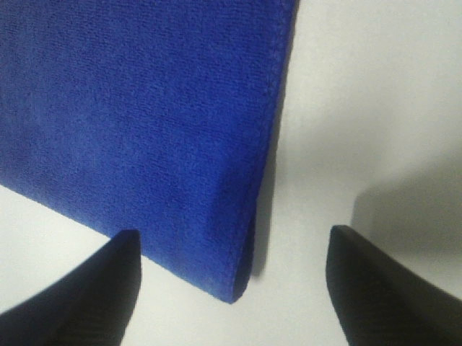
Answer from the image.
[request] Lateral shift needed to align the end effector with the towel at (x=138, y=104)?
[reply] left 1.6 in
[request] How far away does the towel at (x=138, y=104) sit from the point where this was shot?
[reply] about 6.3 in
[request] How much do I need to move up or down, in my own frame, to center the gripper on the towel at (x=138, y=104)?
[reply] up 1.5 in
